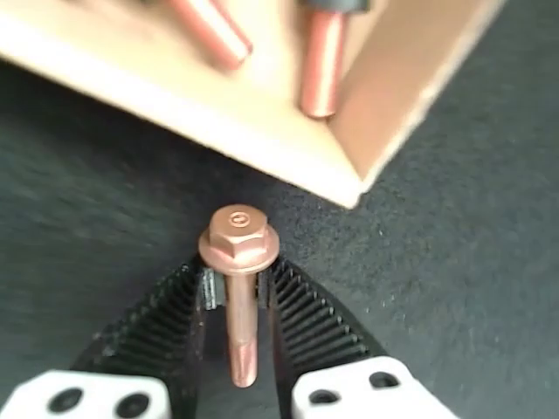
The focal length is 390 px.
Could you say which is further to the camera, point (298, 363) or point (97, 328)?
point (97, 328)

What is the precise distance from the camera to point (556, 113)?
0.120 m

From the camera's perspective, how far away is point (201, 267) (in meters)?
0.111

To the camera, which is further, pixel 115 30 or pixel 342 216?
pixel 342 216

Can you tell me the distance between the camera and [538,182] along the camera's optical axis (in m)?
0.130

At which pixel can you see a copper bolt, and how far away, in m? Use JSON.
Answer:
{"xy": [238, 288], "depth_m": 0.108}

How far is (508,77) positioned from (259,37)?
72 mm

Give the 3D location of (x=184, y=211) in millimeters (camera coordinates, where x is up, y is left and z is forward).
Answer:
(-1, 29, 121)

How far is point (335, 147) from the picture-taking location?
0.098 metres

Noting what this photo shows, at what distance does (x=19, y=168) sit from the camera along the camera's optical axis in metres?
0.109

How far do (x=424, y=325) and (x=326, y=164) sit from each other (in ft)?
0.328

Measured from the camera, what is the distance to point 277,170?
0.081 meters

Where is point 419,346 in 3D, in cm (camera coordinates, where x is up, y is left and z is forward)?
(-5.5, -5.6, 15.9)

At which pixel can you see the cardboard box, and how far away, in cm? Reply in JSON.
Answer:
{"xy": [385, 96], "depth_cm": 8.9}

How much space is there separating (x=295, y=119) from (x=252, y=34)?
0.078 feet

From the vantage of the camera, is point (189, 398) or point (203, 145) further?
point (203, 145)

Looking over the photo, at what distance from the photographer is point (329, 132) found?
10.6cm

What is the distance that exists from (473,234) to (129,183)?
4.49 inches

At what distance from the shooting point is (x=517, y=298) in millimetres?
154
